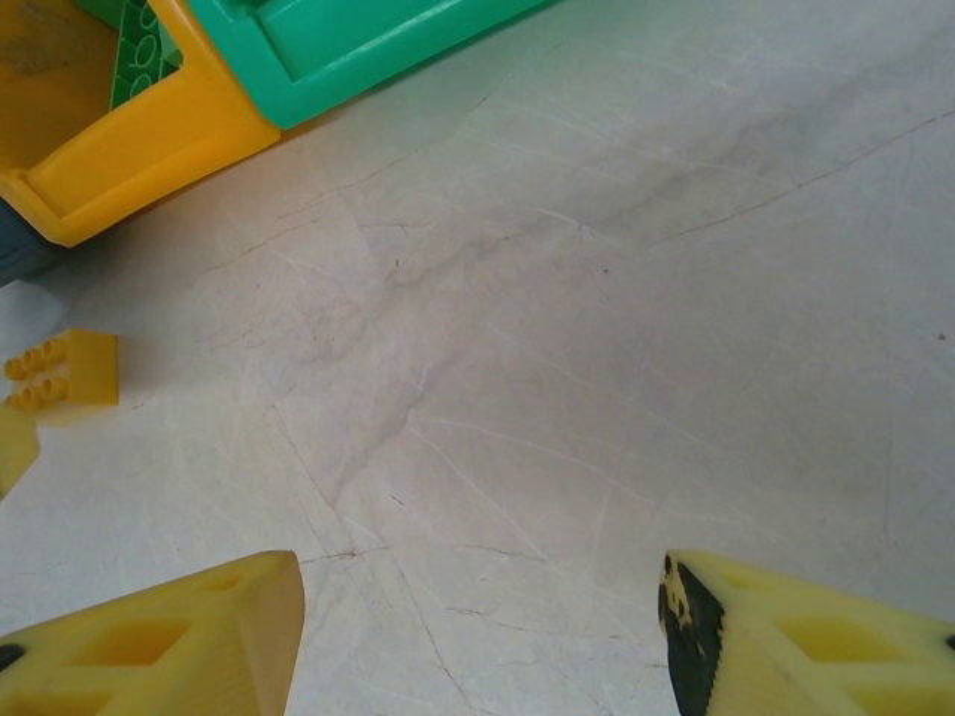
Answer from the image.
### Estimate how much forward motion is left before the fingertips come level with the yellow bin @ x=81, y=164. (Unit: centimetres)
14.1 cm.

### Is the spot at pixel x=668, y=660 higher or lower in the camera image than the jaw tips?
Lower.

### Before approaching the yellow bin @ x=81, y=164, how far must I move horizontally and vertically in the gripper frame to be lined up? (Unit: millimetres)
Left 137 mm; up 44 mm.

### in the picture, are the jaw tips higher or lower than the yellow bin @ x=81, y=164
Lower.

